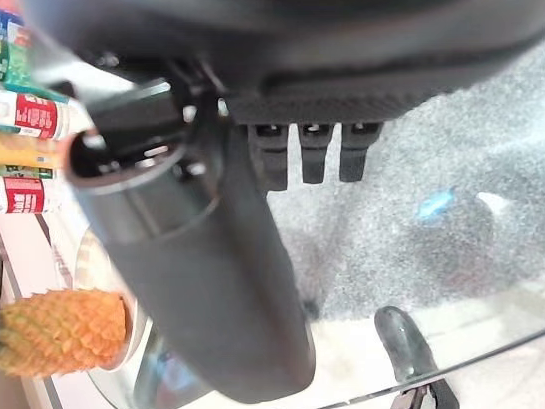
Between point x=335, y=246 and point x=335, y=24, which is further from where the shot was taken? Point x=335, y=246
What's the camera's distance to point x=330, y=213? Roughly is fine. 58cm
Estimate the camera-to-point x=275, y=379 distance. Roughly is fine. 10cm
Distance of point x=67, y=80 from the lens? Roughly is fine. 5cm
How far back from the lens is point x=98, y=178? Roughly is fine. 5cm
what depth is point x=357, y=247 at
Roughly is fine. 54cm
